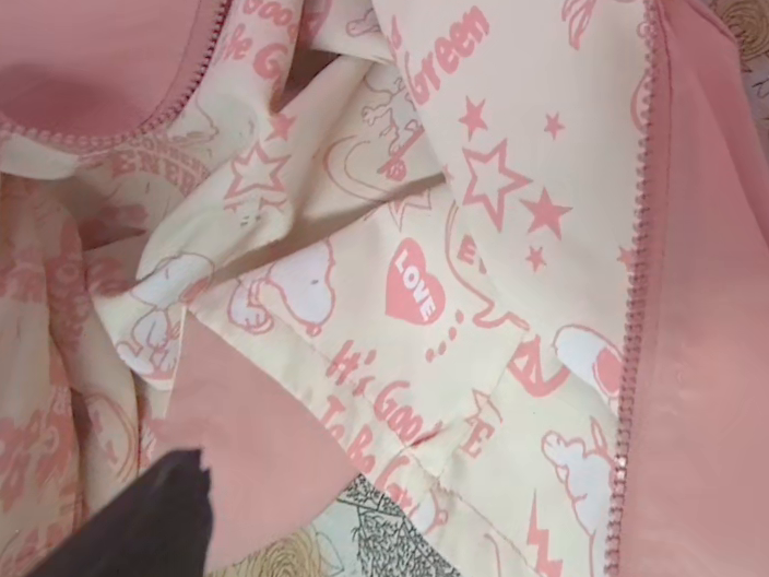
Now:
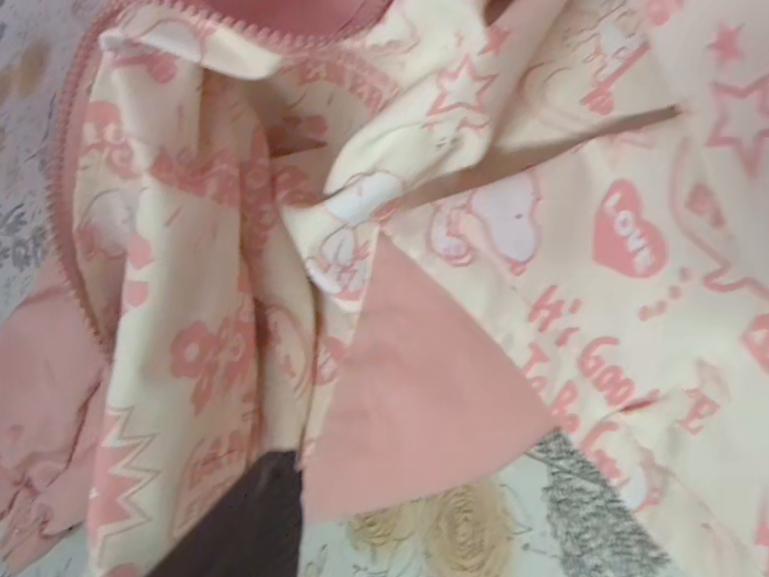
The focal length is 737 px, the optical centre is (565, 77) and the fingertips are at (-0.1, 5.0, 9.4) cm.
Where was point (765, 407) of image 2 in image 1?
[529, 422]
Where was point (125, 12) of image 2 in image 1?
out of view
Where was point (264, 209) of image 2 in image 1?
[78, 301]
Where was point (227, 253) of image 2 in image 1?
[35, 348]
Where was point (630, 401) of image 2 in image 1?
[419, 436]
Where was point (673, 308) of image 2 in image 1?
[451, 348]
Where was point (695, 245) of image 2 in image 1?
[467, 290]
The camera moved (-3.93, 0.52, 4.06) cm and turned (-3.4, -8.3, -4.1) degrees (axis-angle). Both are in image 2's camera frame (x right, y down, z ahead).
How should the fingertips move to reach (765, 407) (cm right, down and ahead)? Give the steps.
Same point in image 1: (529, 422)
Lens distortion: small
With the camera's turn undone = (529, 422) rotated by (3.4, 8.3, 4.1) degrees = (613, 371)
Shift in x = 613 − 765 = -152 px
Pixels from centre = 613 − 565 = 48 px
Depth = (focal length × move right − pixels from centre × move ahead) ÷ shift = (737 × (-3.93) − 48 × 4.06) ÷ (-152) = (-2896.41 − 194.88) ÷ (-152) = -3091.29 ÷ (-152) = 20.3 cm
Right of the camera ≈ 5.5 cm
Down from the camera ≈ 8.6 cm
Offset = (right, down, depth) − fingertips = (5.5, 8.6, 20.3) − (-0.1, 5.0, 9.4) = (5.6, 3.6, 10.9) cm
Is that point where the fingertips would close? no
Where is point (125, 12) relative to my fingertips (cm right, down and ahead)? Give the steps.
Same point in image 1: out of view, so can't triangulate
Estimated depth ≈ 22.5 cm
Right of the camera = (x − centre x) × depth ÷ focal length = (125 − 565) × 22.5 ÷ 737 = -13.4 cm
Down from the camera = (y − centre y) × depth ÷ focal length = (12 − 77) × 22.5 ÷ 737 = -2.0 cm
Offset = (right, down, depth) − fingertips = (-13.4, -2.0, 22.5) − (-0.1, 5.0, 9.4) = (-13.3, -7.0, 13.1) cm
Is that point where the fingertips would close? no
